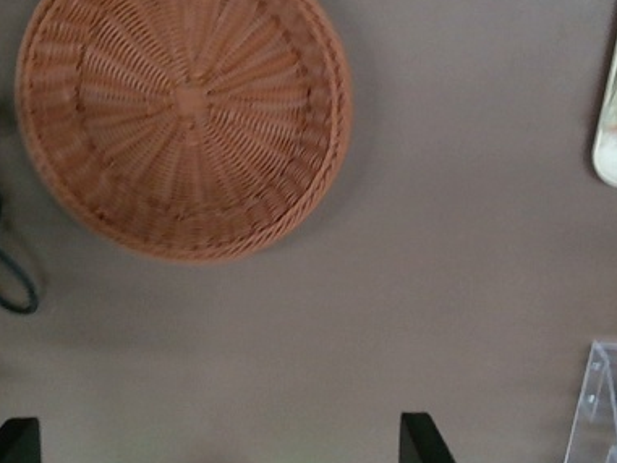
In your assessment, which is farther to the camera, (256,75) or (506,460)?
(506,460)

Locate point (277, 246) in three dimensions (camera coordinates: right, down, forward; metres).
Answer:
(-0.031, 0.015, 0.646)

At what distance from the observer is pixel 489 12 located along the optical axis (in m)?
0.560

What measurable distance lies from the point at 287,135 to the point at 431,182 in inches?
5.94

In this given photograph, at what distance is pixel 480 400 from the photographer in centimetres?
70.7

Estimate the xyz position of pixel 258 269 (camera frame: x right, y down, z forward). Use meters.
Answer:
(-0.052, 0.038, 0.655)

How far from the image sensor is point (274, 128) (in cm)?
58.7

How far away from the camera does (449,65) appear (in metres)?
0.578

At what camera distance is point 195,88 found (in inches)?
22.64

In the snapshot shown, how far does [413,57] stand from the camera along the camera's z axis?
0.576 meters

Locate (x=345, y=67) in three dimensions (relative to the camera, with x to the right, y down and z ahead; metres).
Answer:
(0.032, -0.141, 0.529)

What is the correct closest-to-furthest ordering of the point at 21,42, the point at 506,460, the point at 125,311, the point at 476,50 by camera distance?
the point at 21,42 < the point at 476,50 < the point at 125,311 < the point at 506,460

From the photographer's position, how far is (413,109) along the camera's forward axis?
593 mm

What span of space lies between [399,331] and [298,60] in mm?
304

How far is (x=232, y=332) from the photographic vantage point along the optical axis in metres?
0.682

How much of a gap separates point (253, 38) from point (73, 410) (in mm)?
460

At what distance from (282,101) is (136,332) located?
0.299 meters

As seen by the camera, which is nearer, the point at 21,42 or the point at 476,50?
the point at 21,42

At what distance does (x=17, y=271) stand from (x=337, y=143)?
0.361m

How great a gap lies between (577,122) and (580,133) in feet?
0.039

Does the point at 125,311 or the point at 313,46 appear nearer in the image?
the point at 313,46

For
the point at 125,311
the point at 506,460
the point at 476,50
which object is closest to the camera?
the point at 476,50

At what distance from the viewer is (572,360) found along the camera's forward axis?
0.687m
